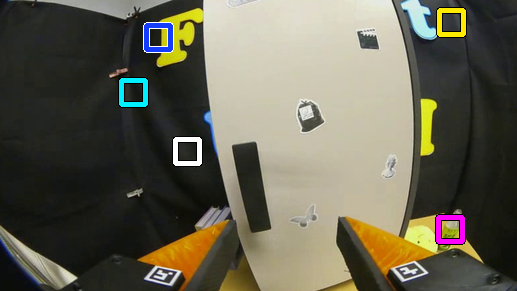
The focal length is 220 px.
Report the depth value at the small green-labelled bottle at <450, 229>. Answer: about 44.4 centimetres
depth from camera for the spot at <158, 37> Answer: about 81.8 centimetres
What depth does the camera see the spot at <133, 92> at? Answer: about 88.3 centimetres
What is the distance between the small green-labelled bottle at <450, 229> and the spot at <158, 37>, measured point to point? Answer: about 144.8 centimetres
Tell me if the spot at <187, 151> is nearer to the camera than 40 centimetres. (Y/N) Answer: N
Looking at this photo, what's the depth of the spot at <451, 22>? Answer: about 55.3 centimetres
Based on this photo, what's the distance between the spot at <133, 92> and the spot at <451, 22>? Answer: about 158.7 centimetres
